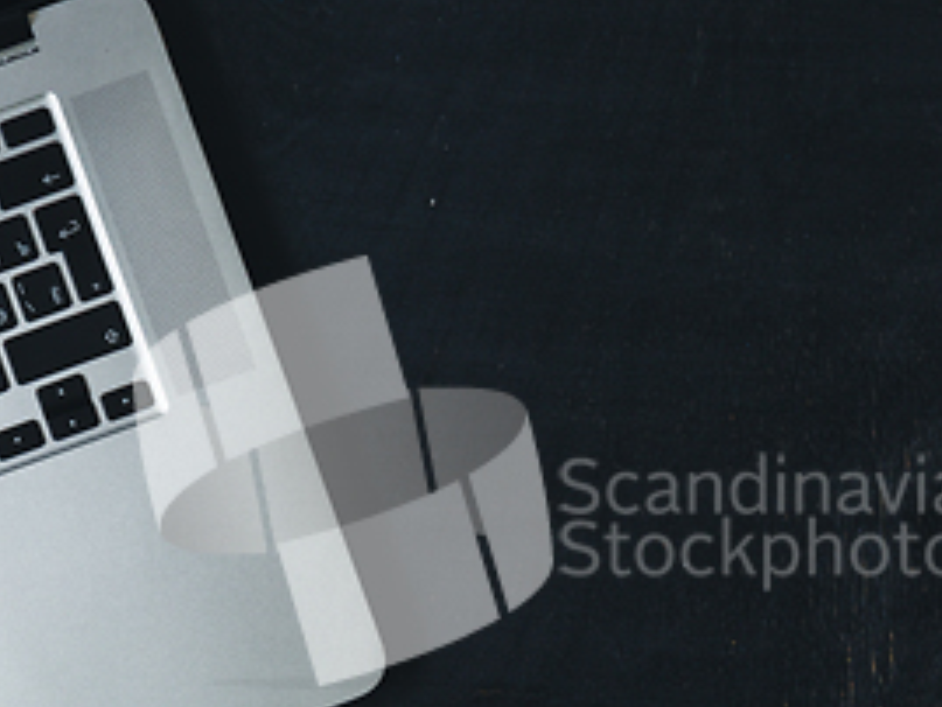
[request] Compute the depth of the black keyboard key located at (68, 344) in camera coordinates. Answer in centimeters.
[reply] about 71.4 cm
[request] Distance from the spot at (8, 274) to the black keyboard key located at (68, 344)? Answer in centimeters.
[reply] about 3.1 cm
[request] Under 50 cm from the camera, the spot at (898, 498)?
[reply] nope
